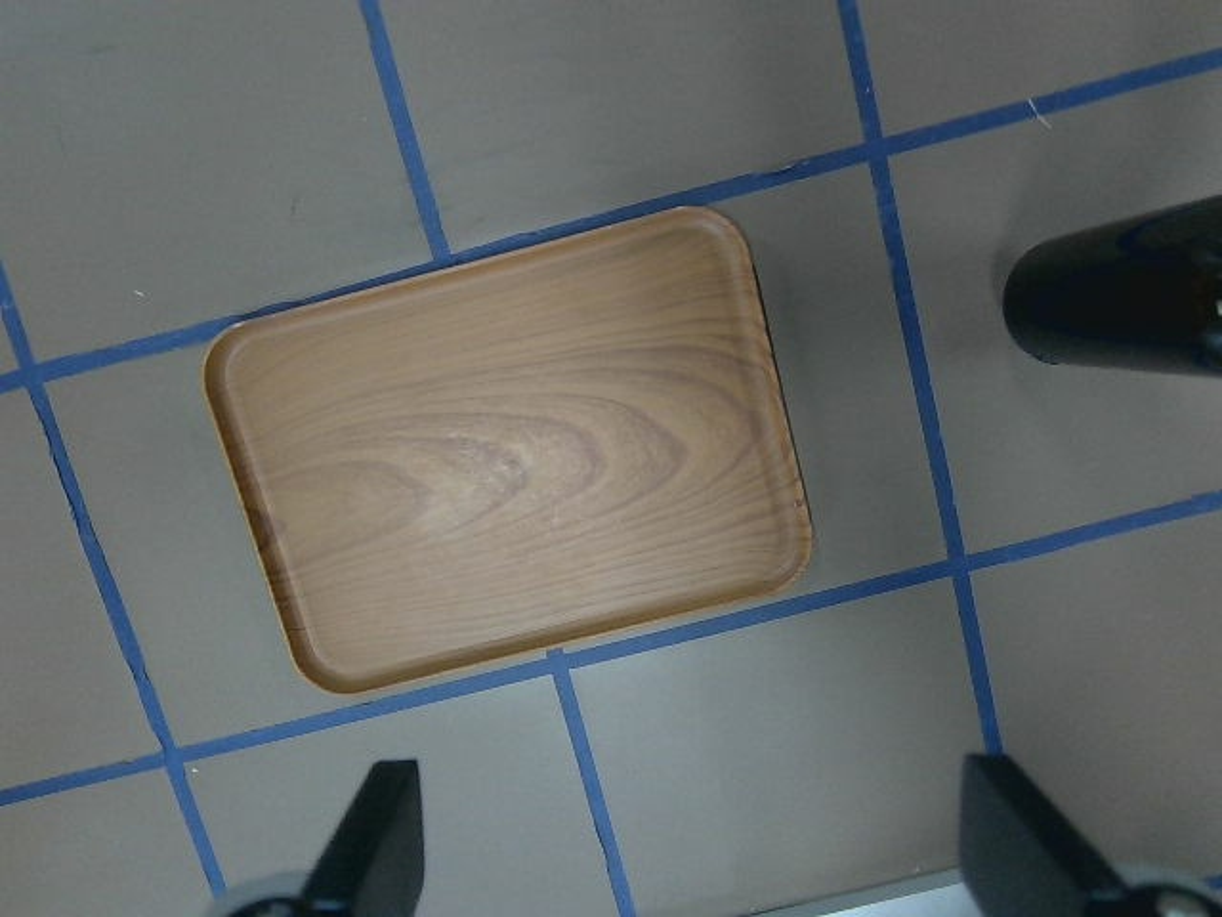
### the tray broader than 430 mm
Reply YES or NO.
NO.

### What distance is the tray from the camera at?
Approx. 500 mm.

